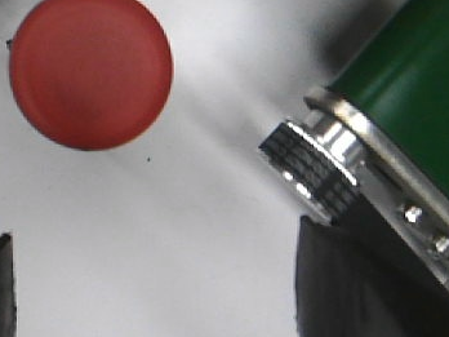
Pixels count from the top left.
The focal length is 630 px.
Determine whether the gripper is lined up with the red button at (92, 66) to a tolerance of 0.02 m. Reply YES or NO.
NO

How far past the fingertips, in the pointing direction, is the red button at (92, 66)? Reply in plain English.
The fingertips would come level with the red button at (92, 66) after a forward move of 4.7 cm.

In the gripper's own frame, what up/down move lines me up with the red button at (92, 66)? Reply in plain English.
For the arm to point straight at the red button at (92, 66), its up/down shift in gripper coordinates is 3.3 cm up.

